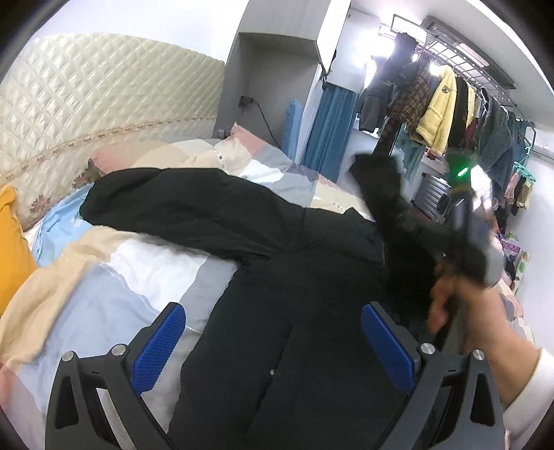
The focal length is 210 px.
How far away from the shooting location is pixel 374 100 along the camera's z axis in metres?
1.244

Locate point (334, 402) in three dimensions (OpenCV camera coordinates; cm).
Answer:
(6.1, 16.1, 16.3)

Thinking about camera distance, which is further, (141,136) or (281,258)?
(141,136)

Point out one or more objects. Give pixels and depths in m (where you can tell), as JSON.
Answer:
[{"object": "large black jacket", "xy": [277, 312], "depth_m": 0.264}, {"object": "orange pillow", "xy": [14, 235]}, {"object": "sleeve", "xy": [384, 187]}, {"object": "suitcase", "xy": [433, 197], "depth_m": 1.668}, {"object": "quilted cream headboard", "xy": [87, 114]}, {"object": "patchwork quilt", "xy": [114, 277], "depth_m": 0.249}]

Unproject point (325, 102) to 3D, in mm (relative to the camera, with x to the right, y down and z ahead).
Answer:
(514, -1381, 1741)

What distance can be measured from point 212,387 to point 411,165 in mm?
1988

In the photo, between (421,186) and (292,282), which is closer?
(292,282)

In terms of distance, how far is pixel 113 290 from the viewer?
0.758 ft

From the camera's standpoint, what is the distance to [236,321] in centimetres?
22.6

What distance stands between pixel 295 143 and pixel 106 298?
4.102 ft

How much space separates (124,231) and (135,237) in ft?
0.108

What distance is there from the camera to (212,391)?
5.82 inches

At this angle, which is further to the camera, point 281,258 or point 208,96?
point 208,96

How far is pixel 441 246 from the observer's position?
0.488 ft

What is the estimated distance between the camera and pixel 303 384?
17.8 centimetres

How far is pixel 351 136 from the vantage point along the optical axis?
6.406 ft

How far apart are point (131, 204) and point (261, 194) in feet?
0.901

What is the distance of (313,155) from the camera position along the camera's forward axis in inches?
80.90
